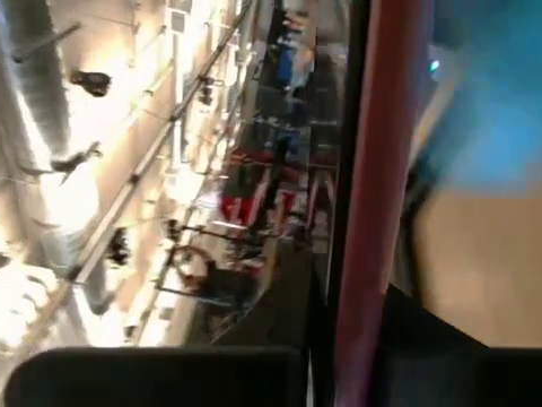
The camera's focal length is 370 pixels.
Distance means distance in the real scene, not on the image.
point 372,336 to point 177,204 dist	5043 millimeters
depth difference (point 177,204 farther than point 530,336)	4642 millimeters
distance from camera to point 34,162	2948 millimeters
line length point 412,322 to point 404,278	535 millimeters
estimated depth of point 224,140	5039 millimeters
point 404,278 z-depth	557 millimeters
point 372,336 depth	64 millimeters
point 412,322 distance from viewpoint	63 millimeters
